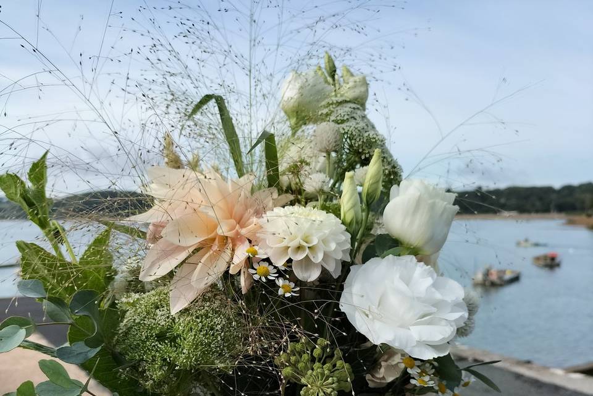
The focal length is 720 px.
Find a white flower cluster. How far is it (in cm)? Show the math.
Location: (304, 241)
Edges: (260, 223), (348, 255)
Size in pixels = sqrt((348 - 260)**2 + (255 - 223)**2) = 94 px
Physical size ~ 6.4 cm
Depth = focal length * physical size / size in pixels = 720 * 6.4 / 94 = 49.0 cm
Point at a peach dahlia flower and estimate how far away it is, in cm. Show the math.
Location: (199, 229)
Edges: (171, 312), (246, 175)
Size in pixels = sqrt((246 - 171)**2 + (312 - 175)**2) = 156 px
Physical size ~ 11.2 cm
Depth = focal length * physical size / size in pixels = 720 * 11.2 / 156 = 51.7 cm
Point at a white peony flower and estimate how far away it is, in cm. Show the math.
Location: (404, 305)
Edges: (346, 283), (459, 326)
Size in pixels = sqrt((459 - 346)**2 + (326 - 283)**2) = 121 px
Physical size ~ 8.4 cm
Depth = focal length * physical size / size in pixels = 720 * 8.4 / 121 = 50.0 cm
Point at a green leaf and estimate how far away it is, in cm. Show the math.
Location: (225, 129)
Edges: (206, 94), (244, 173)
Size in pixels = sqrt((244 - 206)**2 + (173 - 94)**2) = 88 px
Physical size ~ 7.0 cm
Depth = focal length * physical size / size in pixels = 720 * 7.0 / 88 = 57.3 cm
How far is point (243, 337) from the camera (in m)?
0.51
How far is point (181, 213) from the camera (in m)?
0.51
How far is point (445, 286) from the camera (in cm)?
52.4
